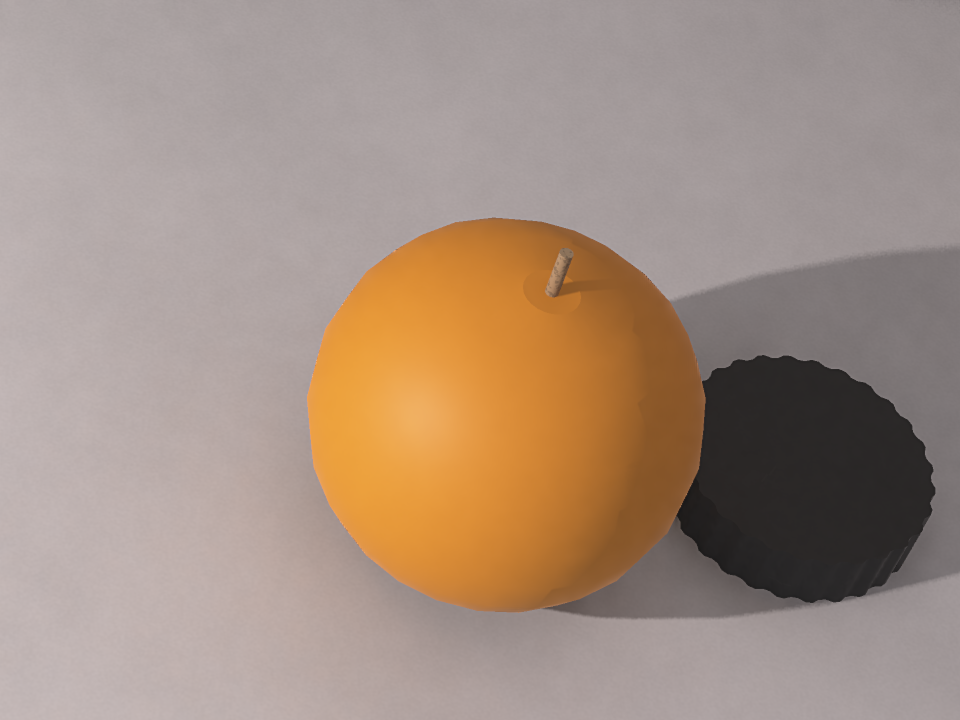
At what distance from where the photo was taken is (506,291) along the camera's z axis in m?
0.458

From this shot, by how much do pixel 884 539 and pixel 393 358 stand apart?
118 mm

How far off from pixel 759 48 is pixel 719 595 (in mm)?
169

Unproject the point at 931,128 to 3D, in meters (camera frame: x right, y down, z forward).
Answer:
(0.108, -0.055, 0.623)

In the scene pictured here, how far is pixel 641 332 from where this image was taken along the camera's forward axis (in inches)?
18.22

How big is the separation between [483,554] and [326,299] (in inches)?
3.96

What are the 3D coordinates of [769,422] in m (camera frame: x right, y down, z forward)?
(0.059, 0.013, 0.529)

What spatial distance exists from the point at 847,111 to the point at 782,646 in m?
0.163

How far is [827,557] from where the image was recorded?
20.01 inches

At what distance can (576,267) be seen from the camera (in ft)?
1.530

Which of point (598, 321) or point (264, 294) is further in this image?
point (264, 294)

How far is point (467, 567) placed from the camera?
0.460m

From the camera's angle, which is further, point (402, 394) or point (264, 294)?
point (264, 294)

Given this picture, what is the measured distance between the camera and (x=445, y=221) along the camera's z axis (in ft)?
1.848

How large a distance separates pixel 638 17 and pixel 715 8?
2.2 cm

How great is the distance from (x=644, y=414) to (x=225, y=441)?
9.4 centimetres

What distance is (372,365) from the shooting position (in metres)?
0.458

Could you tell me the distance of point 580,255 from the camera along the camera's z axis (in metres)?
0.470

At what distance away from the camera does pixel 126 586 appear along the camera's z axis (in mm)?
481

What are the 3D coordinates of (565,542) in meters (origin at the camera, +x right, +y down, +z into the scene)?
(0.015, 0.032, 0.457)
